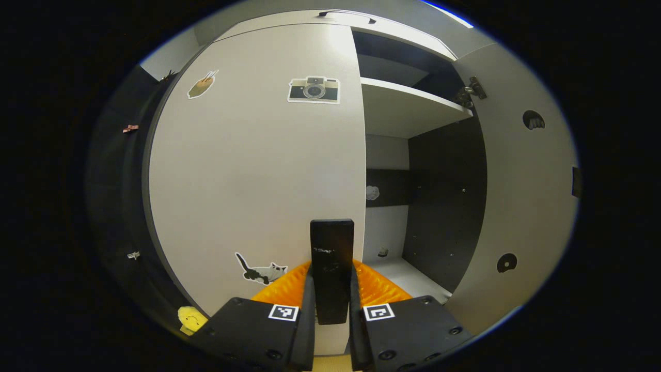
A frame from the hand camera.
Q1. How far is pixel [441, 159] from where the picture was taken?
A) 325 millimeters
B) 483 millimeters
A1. A)

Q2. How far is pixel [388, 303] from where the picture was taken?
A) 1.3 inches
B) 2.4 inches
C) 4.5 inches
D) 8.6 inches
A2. B)

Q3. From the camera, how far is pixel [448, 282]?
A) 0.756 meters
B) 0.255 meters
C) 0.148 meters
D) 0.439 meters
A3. B)

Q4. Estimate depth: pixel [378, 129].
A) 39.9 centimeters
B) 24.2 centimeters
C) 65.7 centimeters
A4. A)

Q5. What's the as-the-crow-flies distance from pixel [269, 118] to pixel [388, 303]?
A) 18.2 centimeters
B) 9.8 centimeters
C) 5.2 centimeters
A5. A)

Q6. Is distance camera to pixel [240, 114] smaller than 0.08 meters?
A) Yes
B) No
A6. B)

